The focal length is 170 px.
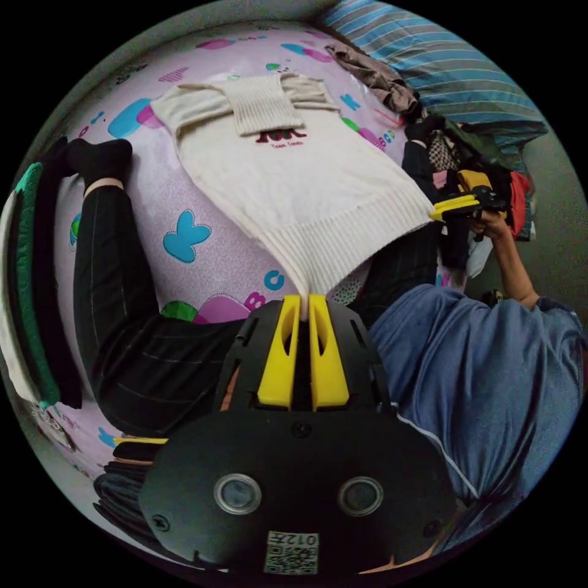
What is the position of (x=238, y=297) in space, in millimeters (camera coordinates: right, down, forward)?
(-107, -2, 302)

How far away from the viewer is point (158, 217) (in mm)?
220

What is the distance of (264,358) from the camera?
0.251 ft

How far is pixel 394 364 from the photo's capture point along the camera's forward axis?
0.611 ft

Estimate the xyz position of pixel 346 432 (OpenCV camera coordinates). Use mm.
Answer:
(16, 44, 45)

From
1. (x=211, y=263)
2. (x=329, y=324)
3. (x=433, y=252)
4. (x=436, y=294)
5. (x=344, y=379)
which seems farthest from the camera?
(x=433, y=252)

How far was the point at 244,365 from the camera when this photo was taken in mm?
73

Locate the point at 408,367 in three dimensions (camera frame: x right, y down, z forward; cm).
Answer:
(13.9, 8.5, 17.7)

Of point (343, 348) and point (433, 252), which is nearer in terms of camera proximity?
point (343, 348)

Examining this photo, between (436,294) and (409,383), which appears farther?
(436,294)

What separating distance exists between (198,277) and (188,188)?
0.532 feet

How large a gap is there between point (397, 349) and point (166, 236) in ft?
1.30

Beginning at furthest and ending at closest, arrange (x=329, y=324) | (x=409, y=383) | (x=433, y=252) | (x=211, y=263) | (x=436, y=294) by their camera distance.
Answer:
(x=433, y=252) > (x=211, y=263) > (x=436, y=294) > (x=409, y=383) > (x=329, y=324)

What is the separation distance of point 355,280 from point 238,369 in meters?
0.38

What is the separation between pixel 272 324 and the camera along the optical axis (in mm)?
95

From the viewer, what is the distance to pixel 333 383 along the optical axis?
67 mm

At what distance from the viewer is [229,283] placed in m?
0.29

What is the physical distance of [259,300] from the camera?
12.39 inches

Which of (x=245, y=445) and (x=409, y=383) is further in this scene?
(x=409, y=383)

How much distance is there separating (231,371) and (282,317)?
43 millimetres

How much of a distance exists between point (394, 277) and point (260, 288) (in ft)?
0.92

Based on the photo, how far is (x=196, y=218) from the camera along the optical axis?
0.25 metres

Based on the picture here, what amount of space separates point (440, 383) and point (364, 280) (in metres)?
0.30
